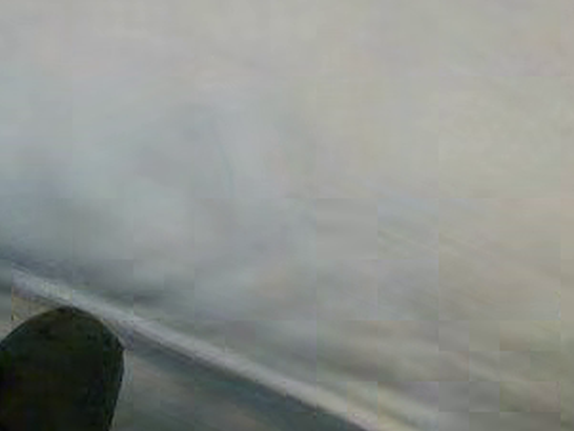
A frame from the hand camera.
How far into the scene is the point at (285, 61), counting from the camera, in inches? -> Estimated at 13.6 in.
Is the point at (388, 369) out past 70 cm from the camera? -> No.
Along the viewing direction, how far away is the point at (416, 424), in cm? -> It's 28.8 cm away.
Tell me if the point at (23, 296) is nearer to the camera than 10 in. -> No.
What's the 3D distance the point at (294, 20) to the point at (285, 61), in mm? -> Around 27 mm.
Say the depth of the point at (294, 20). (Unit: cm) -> Maybe 36.0 cm.
